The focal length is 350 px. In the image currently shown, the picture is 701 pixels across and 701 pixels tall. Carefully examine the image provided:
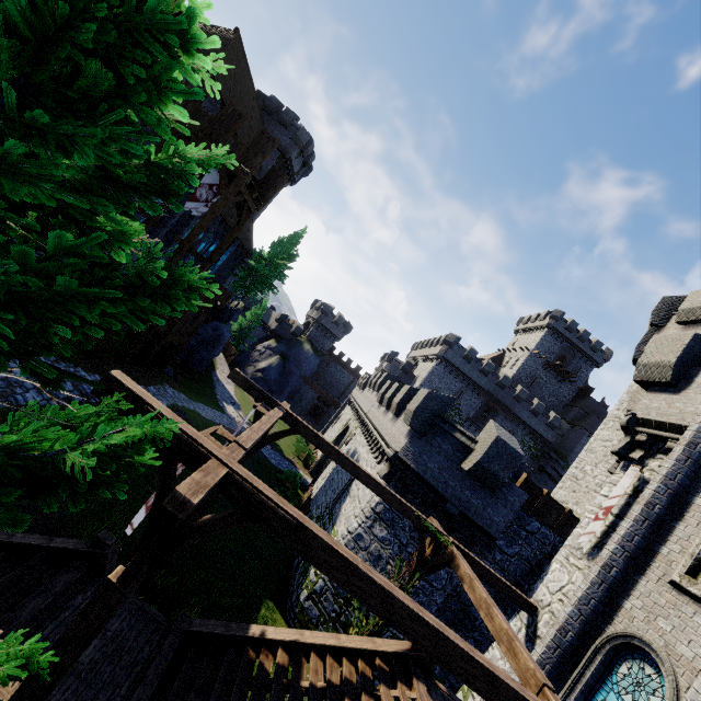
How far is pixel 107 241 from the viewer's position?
2266mm

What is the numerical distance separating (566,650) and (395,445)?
8930 mm

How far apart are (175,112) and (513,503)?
15.5 meters

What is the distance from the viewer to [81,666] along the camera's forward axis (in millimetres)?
6477

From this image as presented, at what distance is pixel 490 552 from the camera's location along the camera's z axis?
1444cm

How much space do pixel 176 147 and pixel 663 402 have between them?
14103 millimetres

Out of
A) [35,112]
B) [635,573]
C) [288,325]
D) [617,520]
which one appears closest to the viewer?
[35,112]

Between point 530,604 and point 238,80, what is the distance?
37165 millimetres

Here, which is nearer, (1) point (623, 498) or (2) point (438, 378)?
(1) point (623, 498)

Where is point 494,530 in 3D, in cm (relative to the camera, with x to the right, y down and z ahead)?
(554, 693, 1348)

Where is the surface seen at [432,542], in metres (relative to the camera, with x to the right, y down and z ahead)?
(2.49, 5.87, 10.71)

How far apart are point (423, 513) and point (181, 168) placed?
1503 centimetres

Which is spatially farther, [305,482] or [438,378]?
[438,378]

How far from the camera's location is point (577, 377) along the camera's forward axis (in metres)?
55.7

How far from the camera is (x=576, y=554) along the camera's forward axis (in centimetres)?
1045

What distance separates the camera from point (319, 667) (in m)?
8.04

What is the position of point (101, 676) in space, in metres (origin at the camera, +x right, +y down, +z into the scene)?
(-4.66, 6.09, 6.55)

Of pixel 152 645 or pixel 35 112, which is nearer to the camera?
pixel 35 112

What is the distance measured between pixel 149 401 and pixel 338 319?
55573mm

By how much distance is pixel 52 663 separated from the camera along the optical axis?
164 inches

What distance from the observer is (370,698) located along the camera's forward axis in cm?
750

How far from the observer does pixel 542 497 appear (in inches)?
572

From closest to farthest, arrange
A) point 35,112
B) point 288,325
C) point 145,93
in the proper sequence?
point 35,112
point 145,93
point 288,325
